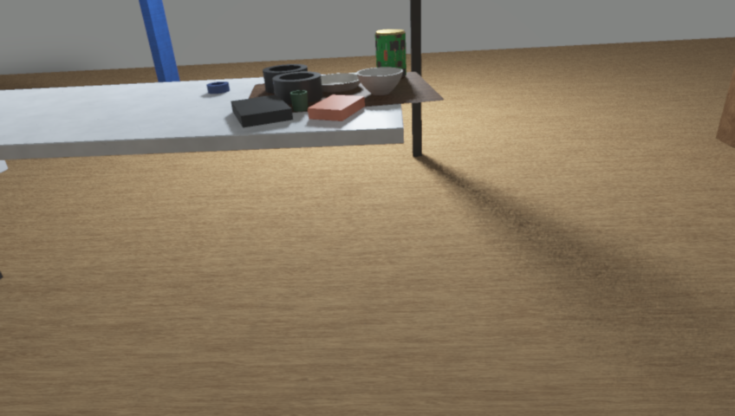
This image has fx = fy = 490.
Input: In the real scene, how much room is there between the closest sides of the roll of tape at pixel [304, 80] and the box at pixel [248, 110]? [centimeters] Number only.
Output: 1
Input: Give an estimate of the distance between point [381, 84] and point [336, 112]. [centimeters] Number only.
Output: 18
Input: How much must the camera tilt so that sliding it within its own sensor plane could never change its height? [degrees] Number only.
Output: 64
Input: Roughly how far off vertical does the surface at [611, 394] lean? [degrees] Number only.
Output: 90
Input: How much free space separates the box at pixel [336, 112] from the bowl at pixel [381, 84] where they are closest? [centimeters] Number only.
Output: 7
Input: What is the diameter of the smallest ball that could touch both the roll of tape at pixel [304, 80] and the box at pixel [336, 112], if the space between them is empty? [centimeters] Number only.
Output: 6
